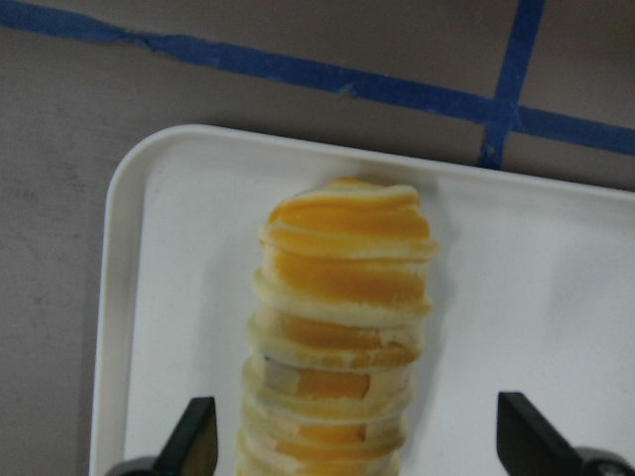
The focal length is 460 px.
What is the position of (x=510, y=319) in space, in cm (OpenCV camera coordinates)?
(8.0, 3.6, 19.6)

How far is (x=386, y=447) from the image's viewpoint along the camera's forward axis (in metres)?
0.17

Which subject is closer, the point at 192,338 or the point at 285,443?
the point at 285,443

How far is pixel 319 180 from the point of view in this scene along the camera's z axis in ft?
0.60

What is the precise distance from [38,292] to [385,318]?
0.480 ft

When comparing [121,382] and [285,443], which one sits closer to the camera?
[285,443]

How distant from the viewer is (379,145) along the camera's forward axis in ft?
0.60

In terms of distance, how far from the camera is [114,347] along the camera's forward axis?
0.19 meters

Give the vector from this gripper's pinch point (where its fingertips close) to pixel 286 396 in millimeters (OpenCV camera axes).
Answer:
(-24, -4, -1)

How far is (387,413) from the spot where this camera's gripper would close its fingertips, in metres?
0.01

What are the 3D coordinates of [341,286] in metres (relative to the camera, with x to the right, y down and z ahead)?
(0.006, 0.017, 0.150)

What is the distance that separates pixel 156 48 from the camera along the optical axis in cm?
17.4

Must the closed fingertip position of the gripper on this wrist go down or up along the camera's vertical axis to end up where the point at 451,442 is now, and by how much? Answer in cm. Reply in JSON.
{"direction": "down", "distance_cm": 3.4}

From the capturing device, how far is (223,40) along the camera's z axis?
0.568 feet

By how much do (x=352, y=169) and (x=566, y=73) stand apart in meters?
0.09

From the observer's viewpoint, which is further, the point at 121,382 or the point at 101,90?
the point at 121,382

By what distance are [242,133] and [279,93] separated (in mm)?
22

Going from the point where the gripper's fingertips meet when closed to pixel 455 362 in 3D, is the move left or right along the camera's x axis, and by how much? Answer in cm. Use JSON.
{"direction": "right", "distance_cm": 4.7}

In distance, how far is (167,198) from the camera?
18.3 cm

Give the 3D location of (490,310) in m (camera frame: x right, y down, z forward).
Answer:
(0.071, 0.032, 0.195)

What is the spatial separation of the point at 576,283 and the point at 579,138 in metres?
0.06

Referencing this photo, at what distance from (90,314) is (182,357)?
43 mm

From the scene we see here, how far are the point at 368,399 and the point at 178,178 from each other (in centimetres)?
11.1

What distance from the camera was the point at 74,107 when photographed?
0.18 meters

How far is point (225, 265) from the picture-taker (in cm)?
19.0
